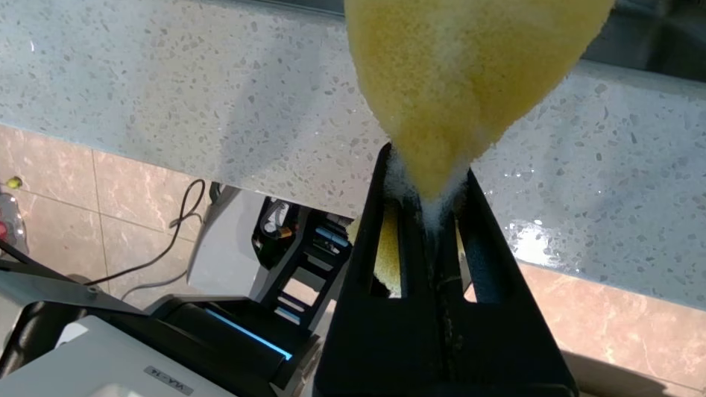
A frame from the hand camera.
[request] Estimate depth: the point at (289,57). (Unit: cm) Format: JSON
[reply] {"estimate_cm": 23.7}
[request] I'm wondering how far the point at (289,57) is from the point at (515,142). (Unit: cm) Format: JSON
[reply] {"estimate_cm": 11.8}
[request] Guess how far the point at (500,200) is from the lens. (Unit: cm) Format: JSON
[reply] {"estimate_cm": 23.8}
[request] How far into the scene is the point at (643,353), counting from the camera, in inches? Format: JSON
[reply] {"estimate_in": 47.6}
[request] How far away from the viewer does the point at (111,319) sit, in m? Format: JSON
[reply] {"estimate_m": 0.428}
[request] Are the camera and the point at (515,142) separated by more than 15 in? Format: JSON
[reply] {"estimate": false}
